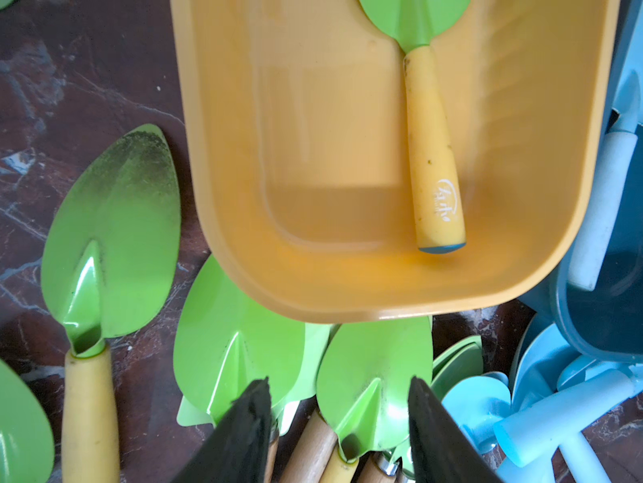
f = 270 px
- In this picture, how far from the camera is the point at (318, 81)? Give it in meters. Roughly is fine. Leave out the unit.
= 0.15
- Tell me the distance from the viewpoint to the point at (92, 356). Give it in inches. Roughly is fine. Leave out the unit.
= 6
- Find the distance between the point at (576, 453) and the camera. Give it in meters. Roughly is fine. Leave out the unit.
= 0.21
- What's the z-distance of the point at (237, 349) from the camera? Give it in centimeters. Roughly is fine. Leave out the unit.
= 15
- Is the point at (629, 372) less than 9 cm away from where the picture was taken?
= No.
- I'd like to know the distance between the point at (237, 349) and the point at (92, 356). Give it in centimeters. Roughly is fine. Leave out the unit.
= 7
